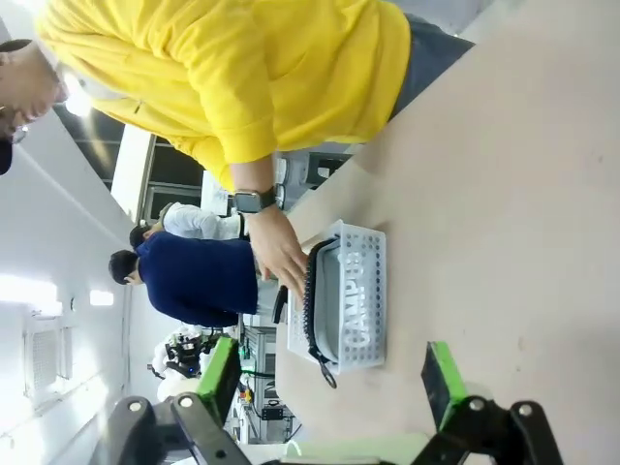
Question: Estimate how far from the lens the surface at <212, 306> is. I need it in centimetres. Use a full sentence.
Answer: The surface at <212, 306> lies at roughly 140 centimeters from the camera.

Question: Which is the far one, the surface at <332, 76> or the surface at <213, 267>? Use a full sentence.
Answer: Depth comparison of the surface at <332, 76> and the surface at <213, 267>: the farther is the surface at <213, 267>.

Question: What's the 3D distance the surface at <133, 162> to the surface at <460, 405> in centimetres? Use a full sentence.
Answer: Measured in 3D, the distance from the surface at <133, 162> to the surface at <460, 405> is 607 centimeters.

